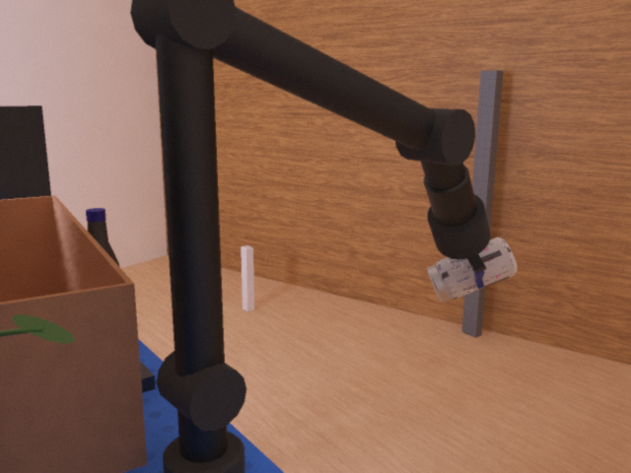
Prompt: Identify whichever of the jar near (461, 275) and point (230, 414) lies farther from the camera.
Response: The jar near (461, 275).

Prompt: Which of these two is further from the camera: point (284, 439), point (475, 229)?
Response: Point (284, 439).

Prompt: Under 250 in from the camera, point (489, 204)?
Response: Yes.

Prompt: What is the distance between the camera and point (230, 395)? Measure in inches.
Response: Around 24.2 in.

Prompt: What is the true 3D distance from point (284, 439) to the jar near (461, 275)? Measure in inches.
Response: Around 55.9 in.

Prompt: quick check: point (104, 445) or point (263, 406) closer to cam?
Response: Point (104, 445).

